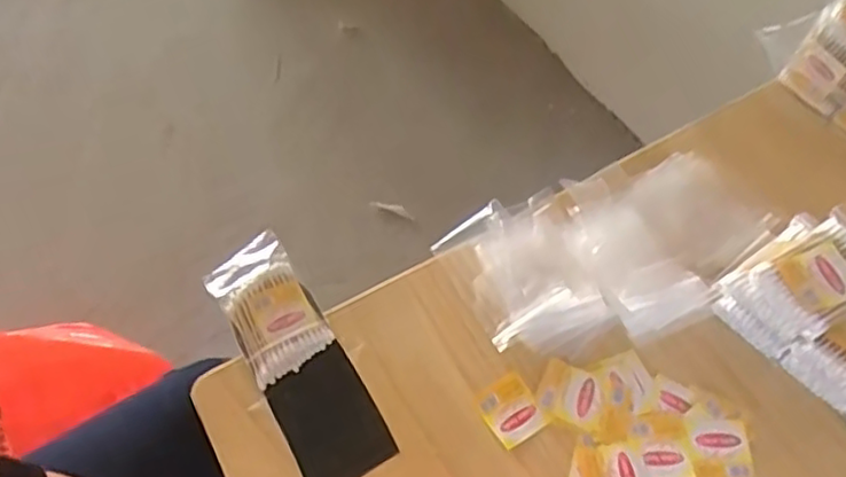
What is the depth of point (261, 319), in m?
0.526
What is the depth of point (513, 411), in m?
0.491
